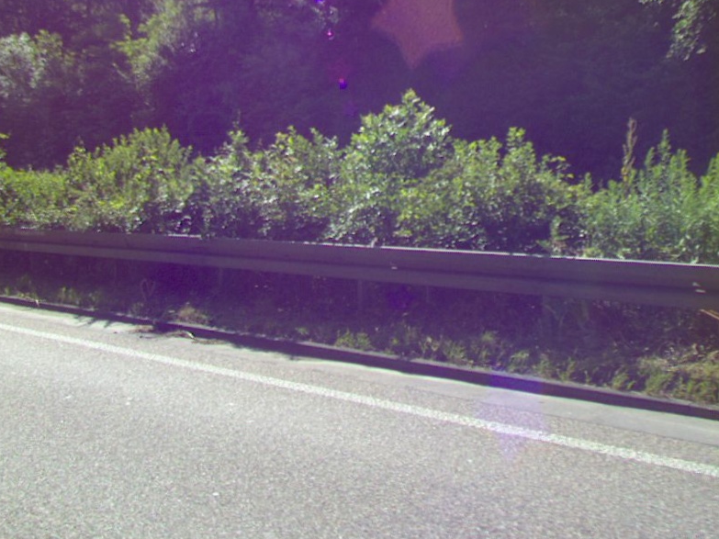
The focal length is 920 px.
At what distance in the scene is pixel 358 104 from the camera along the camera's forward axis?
29.8 m

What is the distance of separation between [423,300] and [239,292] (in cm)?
209

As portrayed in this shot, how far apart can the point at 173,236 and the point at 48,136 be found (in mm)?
36565

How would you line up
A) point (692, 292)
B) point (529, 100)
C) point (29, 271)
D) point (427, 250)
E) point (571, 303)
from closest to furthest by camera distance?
point (692, 292)
point (571, 303)
point (427, 250)
point (29, 271)
point (529, 100)

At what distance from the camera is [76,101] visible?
41.8 meters

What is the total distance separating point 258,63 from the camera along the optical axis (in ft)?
113

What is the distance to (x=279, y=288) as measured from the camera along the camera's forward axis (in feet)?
33.4

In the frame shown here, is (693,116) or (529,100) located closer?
(693,116)

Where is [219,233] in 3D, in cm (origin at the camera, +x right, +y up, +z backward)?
(-143, 37, -939)

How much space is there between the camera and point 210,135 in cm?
3575

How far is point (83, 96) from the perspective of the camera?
137ft

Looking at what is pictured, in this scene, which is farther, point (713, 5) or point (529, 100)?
point (529, 100)

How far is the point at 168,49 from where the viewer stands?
36.6m

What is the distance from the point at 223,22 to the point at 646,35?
19.1 metres

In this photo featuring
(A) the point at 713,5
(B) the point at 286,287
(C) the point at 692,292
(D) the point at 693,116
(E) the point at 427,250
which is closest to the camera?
(C) the point at 692,292

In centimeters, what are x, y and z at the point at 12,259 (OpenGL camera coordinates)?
(-535, 16, -1417)

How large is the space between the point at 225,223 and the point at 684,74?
18.0m

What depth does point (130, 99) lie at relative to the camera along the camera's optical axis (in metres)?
39.6

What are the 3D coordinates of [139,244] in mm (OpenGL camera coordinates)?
(-2472, 277, -10297)

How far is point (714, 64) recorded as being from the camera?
25195 millimetres

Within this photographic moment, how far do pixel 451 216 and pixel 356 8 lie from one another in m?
27.8

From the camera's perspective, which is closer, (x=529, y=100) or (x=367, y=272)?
(x=367, y=272)

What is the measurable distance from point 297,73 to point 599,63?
409 inches
